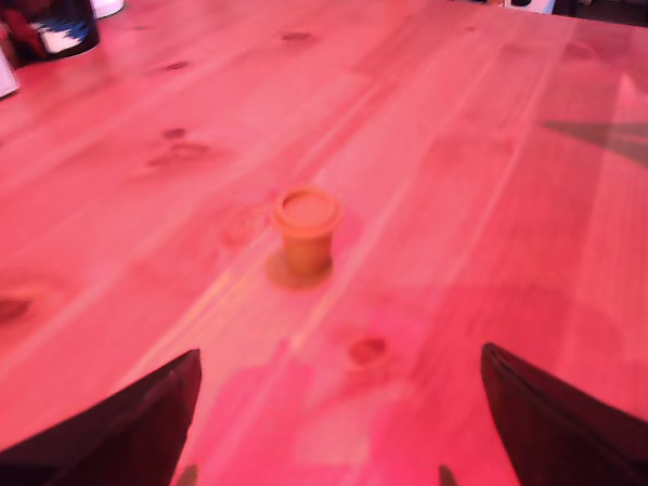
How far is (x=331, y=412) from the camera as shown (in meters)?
0.169

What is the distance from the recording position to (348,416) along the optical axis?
0.168 meters

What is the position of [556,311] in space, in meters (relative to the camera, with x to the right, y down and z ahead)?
(0.095, 0.028, 0.202)

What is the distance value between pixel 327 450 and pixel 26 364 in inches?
4.68

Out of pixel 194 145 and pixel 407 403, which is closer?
pixel 407 403

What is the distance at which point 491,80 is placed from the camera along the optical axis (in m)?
0.367

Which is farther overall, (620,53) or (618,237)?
(620,53)

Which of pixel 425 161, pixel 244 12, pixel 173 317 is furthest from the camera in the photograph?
pixel 244 12

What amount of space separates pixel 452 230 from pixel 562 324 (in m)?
0.067

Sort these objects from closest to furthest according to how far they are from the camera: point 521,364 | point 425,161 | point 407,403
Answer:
point 521,364, point 407,403, point 425,161

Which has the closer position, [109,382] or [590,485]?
[590,485]

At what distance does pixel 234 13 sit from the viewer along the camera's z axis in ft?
1.595

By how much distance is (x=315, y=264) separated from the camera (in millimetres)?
214

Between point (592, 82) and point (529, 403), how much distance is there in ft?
1.105

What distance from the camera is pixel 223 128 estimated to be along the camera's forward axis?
318 millimetres

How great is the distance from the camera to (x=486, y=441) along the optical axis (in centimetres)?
16.1

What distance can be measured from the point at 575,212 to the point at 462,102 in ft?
0.418

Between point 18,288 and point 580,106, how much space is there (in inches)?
13.66

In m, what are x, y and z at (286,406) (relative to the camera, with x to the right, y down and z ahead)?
(-0.013, 0.057, 0.170)

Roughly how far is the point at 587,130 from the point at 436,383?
21.9 centimetres

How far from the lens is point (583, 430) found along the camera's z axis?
83mm

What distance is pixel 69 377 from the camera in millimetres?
180

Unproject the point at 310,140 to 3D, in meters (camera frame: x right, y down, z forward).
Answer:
(-0.008, -0.064, 0.307)
